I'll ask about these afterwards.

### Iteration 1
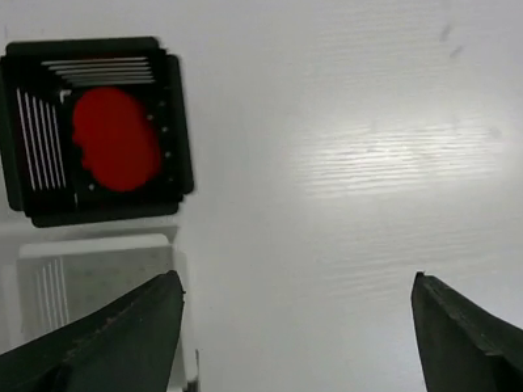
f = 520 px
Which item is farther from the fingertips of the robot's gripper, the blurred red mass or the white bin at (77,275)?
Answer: The blurred red mass.
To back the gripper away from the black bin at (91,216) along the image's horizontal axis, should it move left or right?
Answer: Right.
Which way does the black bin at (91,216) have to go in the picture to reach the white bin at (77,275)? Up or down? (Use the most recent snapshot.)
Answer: Down.

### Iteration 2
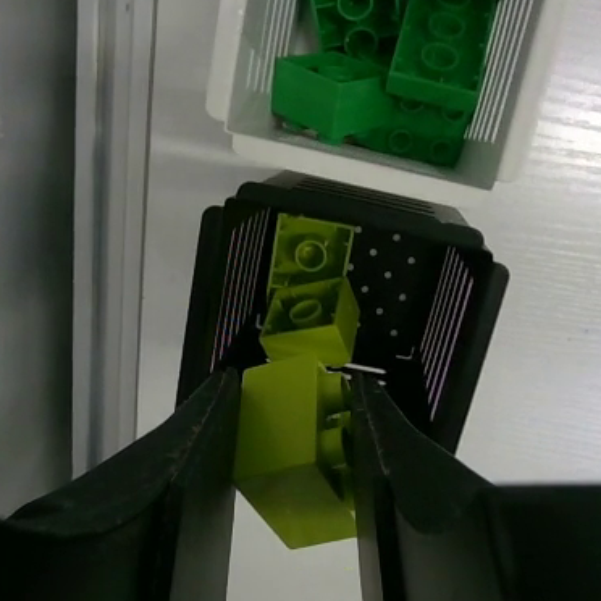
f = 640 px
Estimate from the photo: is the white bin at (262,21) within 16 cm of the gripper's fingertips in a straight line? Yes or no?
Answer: Yes.
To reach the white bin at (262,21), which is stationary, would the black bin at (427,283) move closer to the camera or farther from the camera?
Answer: Closer.
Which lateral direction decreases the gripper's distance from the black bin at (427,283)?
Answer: Right.
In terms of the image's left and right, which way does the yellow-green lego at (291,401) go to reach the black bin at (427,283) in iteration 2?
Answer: Right.
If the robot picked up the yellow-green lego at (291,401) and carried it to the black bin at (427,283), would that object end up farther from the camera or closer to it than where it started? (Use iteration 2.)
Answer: Farther.
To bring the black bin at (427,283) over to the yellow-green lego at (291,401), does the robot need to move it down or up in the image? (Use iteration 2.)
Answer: Down.
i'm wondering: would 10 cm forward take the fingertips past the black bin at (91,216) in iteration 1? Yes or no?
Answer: Yes.
